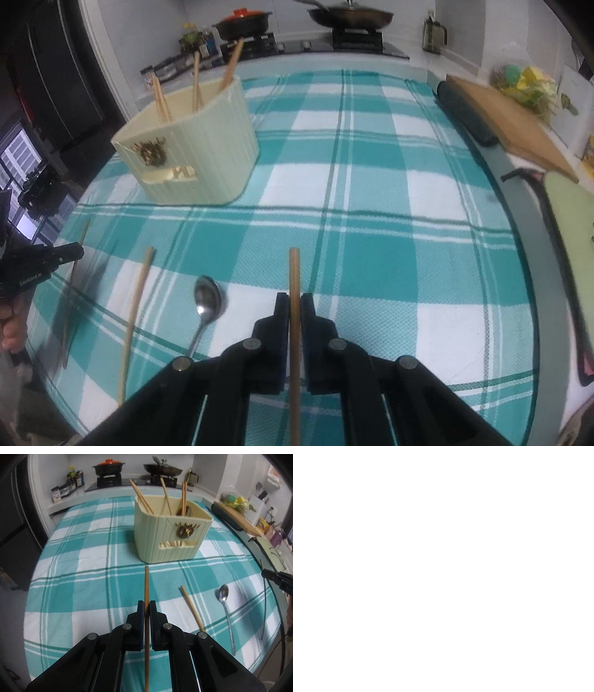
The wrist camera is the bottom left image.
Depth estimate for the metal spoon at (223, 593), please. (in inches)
It's 8 in away.
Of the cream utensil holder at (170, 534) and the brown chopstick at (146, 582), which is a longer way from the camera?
My answer is the cream utensil holder.
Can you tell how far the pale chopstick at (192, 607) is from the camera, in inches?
Roughly 8 in from the viewpoint.
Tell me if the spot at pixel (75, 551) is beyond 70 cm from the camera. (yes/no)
no
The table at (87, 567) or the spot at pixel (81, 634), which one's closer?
The spot at pixel (81, 634) is closer to the camera.
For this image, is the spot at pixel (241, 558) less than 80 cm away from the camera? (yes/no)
yes
